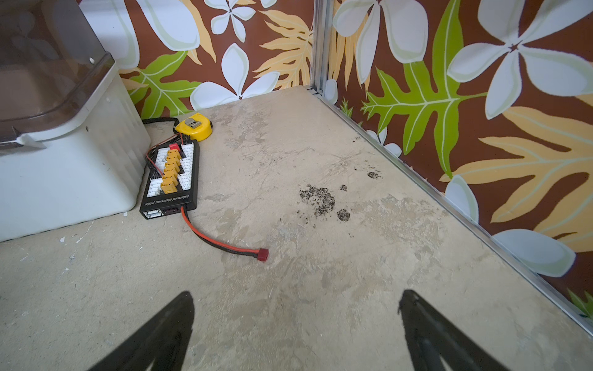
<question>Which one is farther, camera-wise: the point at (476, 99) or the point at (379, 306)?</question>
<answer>Measured from the camera, the farther of the point at (476, 99) and the point at (379, 306) is the point at (476, 99).</answer>
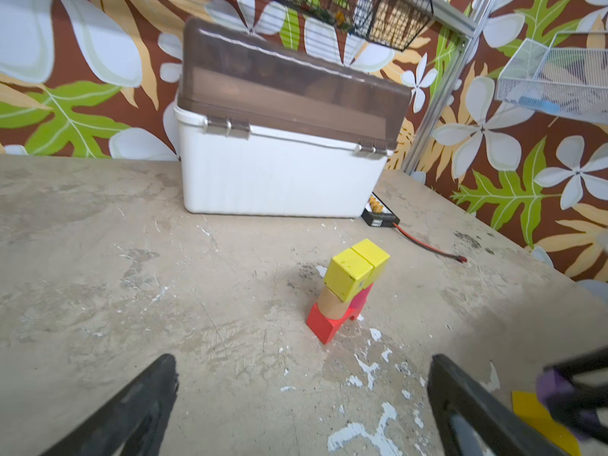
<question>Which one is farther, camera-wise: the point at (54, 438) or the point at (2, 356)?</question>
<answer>Measured from the camera, the farther of the point at (54, 438) and the point at (2, 356) is the point at (2, 356).</answer>
